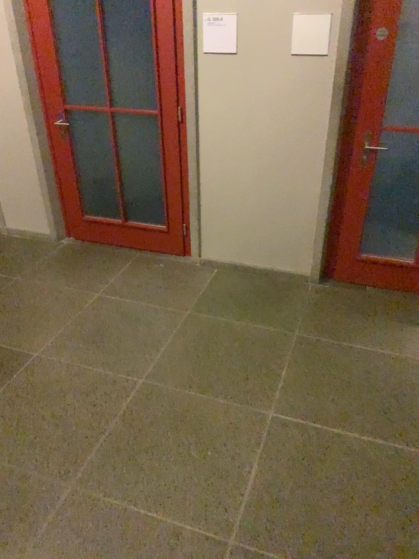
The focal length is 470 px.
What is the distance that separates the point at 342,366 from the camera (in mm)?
2609

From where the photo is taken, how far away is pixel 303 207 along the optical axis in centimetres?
318

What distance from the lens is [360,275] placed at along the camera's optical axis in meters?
3.31

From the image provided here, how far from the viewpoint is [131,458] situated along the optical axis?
83.6 inches

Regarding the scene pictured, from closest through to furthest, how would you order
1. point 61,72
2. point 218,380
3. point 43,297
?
1. point 218,380
2. point 43,297
3. point 61,72

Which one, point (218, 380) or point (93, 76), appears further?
point (93, 76)

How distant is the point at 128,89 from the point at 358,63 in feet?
5.16

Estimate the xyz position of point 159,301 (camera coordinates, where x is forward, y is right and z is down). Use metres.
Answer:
(3.21, -0.34, 0.19)

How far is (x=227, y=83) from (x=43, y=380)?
2.09 m

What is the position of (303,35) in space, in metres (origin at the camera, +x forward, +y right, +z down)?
(2.66, 0.54, -1.36)

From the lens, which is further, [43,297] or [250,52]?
[43,297]

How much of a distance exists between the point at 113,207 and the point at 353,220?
1.93 metres

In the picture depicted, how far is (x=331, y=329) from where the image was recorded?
2896 millimetres

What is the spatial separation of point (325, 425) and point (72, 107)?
2940mm

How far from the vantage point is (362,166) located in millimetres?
2977

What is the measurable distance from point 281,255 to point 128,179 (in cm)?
131

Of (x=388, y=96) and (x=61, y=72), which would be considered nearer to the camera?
(x=388, y=96)

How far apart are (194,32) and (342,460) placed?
8.28 feet

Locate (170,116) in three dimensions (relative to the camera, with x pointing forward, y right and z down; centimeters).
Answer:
(319, -26, -108)

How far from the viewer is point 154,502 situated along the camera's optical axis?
194 cm

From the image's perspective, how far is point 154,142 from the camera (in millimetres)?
3330

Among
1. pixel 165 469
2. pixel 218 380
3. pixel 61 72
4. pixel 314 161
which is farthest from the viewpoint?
pixel 61 72

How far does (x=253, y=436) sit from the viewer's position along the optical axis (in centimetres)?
221
